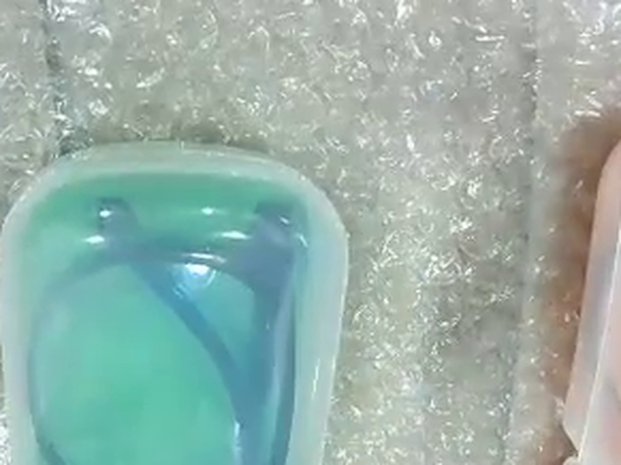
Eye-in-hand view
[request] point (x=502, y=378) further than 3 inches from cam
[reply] yes
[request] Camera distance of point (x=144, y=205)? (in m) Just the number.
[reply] 0.128
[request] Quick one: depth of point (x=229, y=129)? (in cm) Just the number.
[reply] 14.5
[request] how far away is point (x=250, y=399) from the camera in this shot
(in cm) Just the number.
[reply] 13.7
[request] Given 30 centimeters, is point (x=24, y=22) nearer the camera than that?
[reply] yes
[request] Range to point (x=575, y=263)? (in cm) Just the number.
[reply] 16.1
